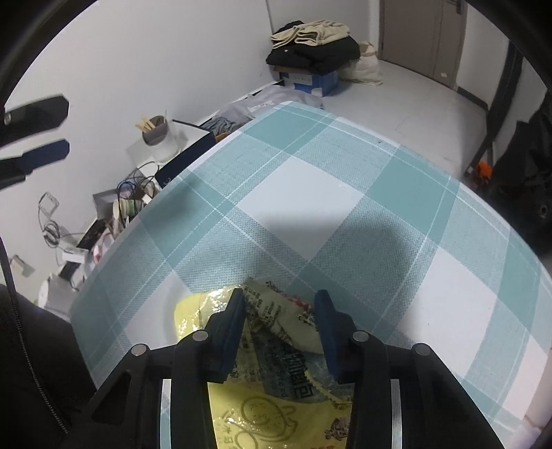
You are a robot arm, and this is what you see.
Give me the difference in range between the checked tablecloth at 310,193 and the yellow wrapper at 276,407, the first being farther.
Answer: about 7.2 centimeters
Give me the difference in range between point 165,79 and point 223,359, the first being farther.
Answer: about 52.8 centimeters
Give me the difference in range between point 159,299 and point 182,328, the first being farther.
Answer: about 2.3 centimeters
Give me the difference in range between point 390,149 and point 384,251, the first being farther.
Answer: about 4.0 centimeters
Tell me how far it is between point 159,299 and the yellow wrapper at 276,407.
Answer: about 11.1 centimeters
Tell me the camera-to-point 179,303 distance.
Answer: about 12.4 centimeters
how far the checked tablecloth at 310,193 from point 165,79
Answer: about 91.9 centimeters
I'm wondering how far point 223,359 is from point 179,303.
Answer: about 7.2 centimeters
